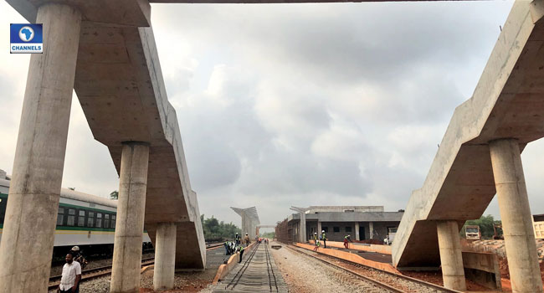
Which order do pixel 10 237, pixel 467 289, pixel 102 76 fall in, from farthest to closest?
pixel 467 289 → pixel 102 76 → pixel 10 237

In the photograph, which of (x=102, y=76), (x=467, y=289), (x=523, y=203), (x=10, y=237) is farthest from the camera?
(x=467, y=289)

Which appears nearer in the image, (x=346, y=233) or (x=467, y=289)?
(x=467, y=289)

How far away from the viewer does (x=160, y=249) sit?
49.5ft

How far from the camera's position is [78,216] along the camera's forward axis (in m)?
21.3

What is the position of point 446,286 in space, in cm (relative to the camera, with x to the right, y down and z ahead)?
(717, 576, 1407)

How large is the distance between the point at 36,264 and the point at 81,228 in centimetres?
1845

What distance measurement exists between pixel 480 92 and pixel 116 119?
11190mm

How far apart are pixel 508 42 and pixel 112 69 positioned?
1013cm

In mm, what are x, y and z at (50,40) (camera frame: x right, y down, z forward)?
(-3958, -1893, 6121)

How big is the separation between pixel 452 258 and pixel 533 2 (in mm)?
10507

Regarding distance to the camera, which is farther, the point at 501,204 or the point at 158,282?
the point at 158,282

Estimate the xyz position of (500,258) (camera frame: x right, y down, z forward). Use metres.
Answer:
(12.27, 5.99, 18.34)

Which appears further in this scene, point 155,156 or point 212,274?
point 212,274

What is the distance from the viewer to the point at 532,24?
7.50 meters

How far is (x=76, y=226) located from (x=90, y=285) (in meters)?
7.77

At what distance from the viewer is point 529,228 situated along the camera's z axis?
1070 cm

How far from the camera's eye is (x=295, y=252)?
4125 cm

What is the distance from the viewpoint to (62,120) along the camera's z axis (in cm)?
604

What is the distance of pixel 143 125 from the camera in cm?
1088

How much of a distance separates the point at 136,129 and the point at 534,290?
43.8 ft

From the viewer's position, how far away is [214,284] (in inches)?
590

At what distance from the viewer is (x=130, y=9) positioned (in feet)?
22.5
